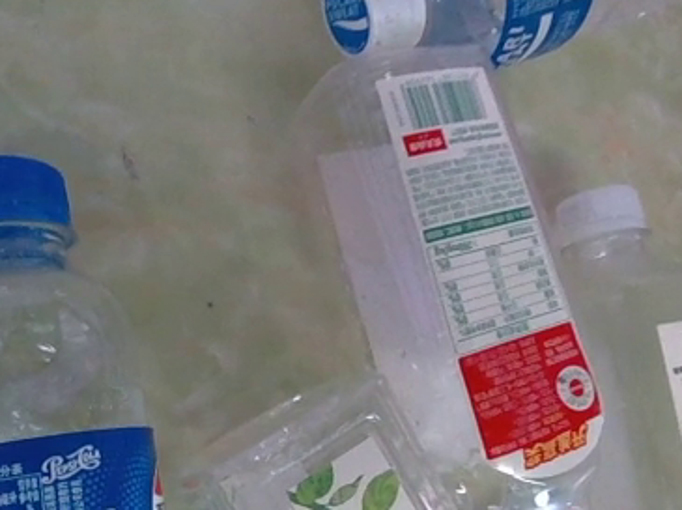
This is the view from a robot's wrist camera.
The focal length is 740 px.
Of the two upright gridlines in a rule-of-thirds overlay, which one, right or left, is closer to the blue-capped bottle near (17, 434)? -> Left
If the robot turned its wrist camera as little as possible so that the blue-capped bottle near (17, 434) ended up dead centre, would it turn right or left? -> Left
